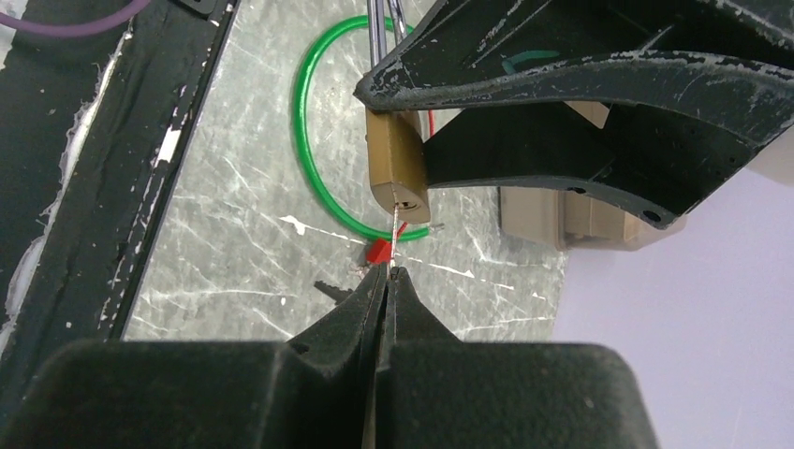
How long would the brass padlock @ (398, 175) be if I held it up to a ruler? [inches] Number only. 1.7
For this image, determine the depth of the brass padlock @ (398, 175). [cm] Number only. 14.3
